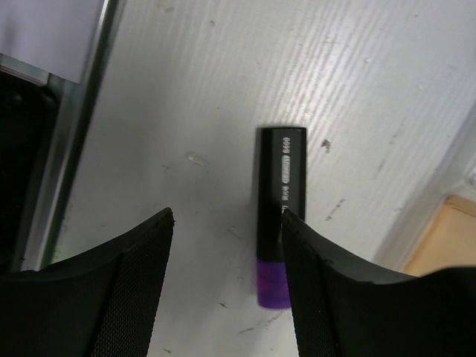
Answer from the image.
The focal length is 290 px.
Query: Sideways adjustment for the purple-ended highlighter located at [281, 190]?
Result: Right by 2.9 cm.
